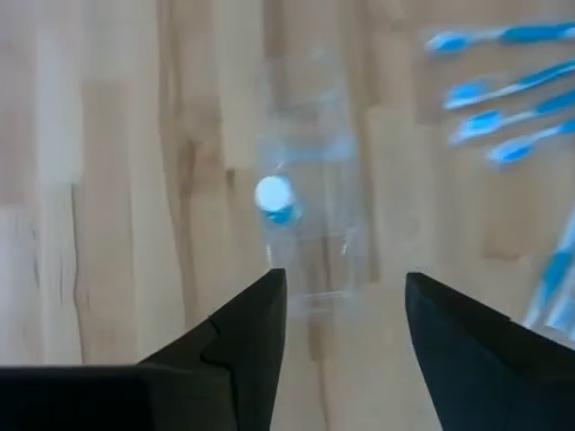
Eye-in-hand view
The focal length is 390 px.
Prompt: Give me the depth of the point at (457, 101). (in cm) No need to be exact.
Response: 35

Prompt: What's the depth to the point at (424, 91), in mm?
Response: 356

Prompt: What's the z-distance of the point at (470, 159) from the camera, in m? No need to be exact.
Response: 0.35

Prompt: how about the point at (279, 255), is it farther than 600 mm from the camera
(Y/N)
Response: N

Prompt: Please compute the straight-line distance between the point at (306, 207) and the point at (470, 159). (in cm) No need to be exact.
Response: 16

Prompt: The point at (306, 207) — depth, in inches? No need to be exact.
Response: 14

